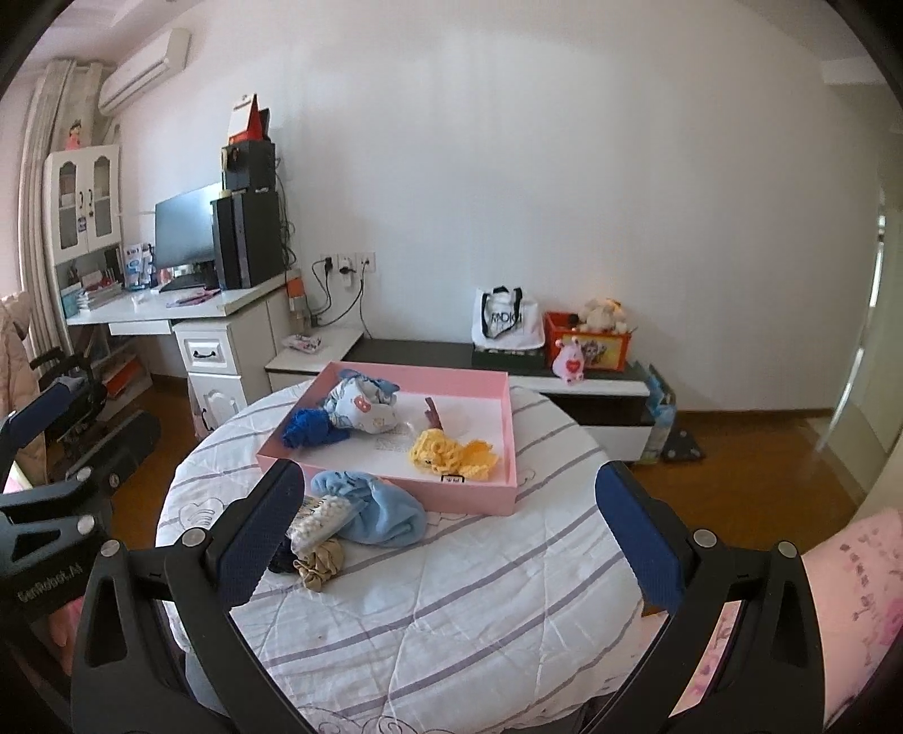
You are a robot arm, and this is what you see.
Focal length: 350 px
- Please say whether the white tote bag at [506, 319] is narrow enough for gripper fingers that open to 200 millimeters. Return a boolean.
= False
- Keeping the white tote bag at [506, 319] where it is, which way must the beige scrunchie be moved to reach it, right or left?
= right
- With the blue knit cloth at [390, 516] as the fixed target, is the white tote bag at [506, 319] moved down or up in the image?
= down
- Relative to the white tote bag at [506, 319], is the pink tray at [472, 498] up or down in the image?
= down
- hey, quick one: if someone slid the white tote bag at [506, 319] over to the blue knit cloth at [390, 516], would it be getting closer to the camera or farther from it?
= closer
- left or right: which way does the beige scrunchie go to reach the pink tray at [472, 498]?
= right
